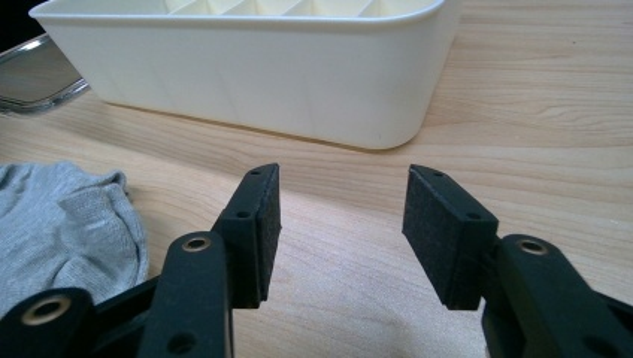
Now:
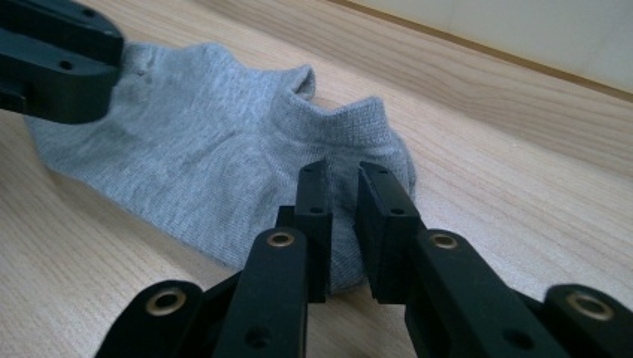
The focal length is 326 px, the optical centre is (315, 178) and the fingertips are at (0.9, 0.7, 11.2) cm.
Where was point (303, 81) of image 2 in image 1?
[113, 179]
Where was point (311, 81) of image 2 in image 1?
[120, 178]
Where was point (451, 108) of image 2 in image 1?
[237, 176]
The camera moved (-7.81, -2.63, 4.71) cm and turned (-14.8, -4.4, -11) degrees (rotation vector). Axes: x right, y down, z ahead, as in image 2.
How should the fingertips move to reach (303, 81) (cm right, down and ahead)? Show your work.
In image 1: (113, 179)
Lens distortion: small
With the camera's turn undone = (113, 179) rotated by (14.8, 4.4, 11) degrees = (149, 58)
Shift in x = 149 - 303 = -154 px
Pixels from centre = 149 - 315 = -166 px
Depth = (focal length * move right - pixels from centre * move ahead) / shift = (326 * (-7.81) - (-166) * 4.71) / (-154) = (-2546.06 - (-781.86)) / (-154) = -1764.2 / (-154) = 11.5 cm
Right of the camera = (x - centre x) * depth / focal length = (303 - 315) * 11.5 / 326 = -0.4 cm
Down from the camera = (y - centre y) * depth / focal length = (81 - 178) * 11.5 / 326 = -3.4 cm
From the fingertips = (right, down, depth) - fingertips = (-0.4, -3.4, 11.5) - (0.9, 0.7, 11.2) = (-1.3, -4.1, 0.3) cm
Between the fingers? no
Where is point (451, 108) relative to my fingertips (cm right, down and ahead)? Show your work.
In image 1: (237, 176)
Lens distortion: small
With the camera's turn undone = (237, 176) rotated by (14.8, 4.4, 11) degrees = (270, 78)
Shift in x = 270 - 451 = -181 px
Pixels from centre = 270 - 315 = -45 px
Depth = (focal length * move right - pixels from centre * move ahead) / shift = (326 * (-7.81) - (-45) * 4.71) / (-181) = (-2546.06 - (-211.95)) / (-181) = -2334.11 / (-181) = 12.9 cm
Right of the camera = (x - centre x) * depth / focal length = (451 - 315) * 12.9 / 326 = 5.4 cm
Down from the camera = (y - centre y) * depth / focal length = (108 - 178) * 12.9 / 326 = -2.8 cm
From the fingertips = (right, down, depth) - fingertips = (5.4, -2.8, 12.9) - (0.9, 0.7, 11.2) = (4.5, -3.5, 1.7) cm
Between the fingers? no
